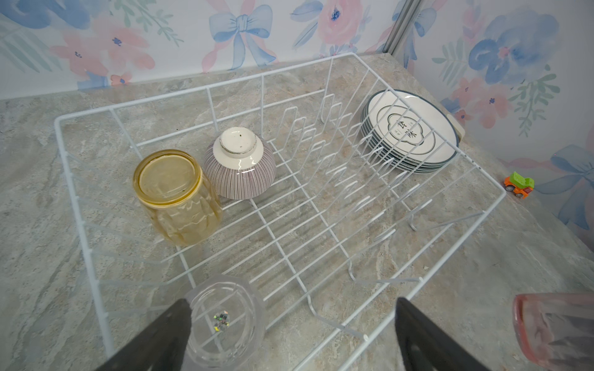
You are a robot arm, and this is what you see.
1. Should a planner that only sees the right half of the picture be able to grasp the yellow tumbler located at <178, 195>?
no
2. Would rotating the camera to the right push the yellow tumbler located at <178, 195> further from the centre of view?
yes
